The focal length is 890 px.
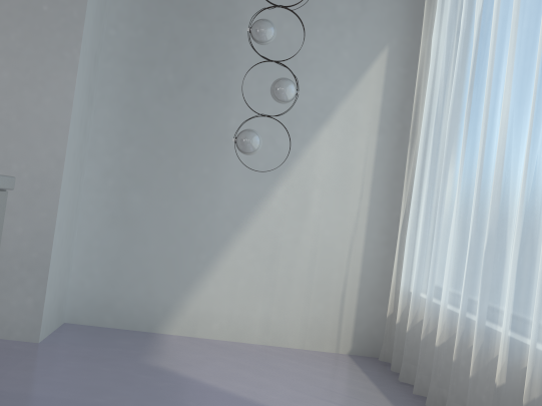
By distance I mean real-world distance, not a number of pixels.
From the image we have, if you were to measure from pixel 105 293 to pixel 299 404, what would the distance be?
2.11 metres

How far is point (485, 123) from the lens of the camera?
4192 millimetres

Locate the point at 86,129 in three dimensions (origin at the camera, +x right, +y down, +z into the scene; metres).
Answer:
(-1.18, -0.47, 5.76)

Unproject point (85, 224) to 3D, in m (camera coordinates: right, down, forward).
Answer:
(-1.23, 0.14, 5.98)

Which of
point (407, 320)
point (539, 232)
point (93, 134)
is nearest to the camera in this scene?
point (539, 232)

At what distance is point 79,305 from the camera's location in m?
5.98

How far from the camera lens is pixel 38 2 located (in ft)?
16.8

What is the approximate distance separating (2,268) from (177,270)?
128 cm

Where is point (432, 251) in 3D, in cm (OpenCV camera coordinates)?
(88, 26, 484)

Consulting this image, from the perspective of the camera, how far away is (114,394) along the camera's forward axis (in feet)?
13.3

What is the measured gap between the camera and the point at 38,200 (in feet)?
16.8

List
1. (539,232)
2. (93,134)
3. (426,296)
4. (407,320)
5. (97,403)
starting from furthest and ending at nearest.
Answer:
(93,134) → (407,320) → (426,296) → (97,403) → (539,232)

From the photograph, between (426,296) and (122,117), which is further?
(122,117)

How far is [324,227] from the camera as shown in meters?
6.08

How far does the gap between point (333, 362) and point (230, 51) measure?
218 centimetres

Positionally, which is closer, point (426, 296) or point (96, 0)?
point (426, 296)

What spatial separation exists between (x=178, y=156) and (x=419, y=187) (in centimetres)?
165

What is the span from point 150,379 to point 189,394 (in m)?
0.32

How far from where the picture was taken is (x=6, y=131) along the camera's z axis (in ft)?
16.7

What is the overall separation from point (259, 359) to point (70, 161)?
1644 millimetres

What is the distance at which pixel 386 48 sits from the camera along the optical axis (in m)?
6.11

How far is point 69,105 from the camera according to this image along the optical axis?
5120 mm

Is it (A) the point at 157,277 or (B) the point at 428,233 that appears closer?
(B) the point at 428,233
